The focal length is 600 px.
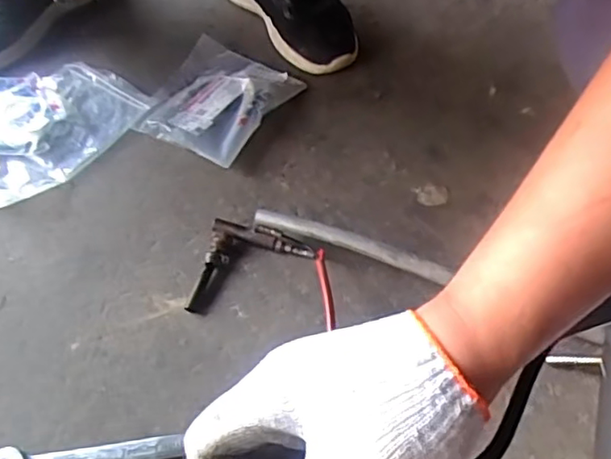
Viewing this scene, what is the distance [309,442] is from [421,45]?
0.659 meters

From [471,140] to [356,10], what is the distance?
28.1 centimetres

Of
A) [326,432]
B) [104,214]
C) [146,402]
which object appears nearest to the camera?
[326,432]

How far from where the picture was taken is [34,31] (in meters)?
0.857

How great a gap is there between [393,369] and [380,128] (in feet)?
1.625

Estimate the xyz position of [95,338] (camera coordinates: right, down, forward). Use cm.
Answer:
(-20.2, 10.5, 57.6)

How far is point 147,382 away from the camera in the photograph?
1.794 feet

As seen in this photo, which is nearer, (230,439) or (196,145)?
(230,439)

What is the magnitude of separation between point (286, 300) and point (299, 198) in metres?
0.124

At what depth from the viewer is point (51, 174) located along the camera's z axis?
2.307ft

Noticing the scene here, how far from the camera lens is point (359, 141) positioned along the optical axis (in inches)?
27.79

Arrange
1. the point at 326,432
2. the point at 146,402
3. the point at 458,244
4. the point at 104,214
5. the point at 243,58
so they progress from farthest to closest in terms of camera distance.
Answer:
the point at 243,58 → the point at 104,214 → the point at 458,244 → the point at 146,402 → the point at 326,432

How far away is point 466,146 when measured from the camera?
687 millimetres

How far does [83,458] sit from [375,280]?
1.009 feet

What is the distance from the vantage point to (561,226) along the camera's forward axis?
262 millimetres

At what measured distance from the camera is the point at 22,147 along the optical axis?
72.5 cm

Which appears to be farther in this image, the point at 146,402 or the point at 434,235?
the point at 434,235

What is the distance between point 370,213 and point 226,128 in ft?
0.641

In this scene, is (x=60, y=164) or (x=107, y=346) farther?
(x=60, y=164)

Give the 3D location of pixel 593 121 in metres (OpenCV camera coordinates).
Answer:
(0.130, -0.049, 0.275)

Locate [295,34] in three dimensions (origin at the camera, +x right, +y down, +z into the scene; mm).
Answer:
(-13, -249, 776)

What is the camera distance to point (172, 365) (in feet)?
1.816

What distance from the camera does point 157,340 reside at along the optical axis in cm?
56.8
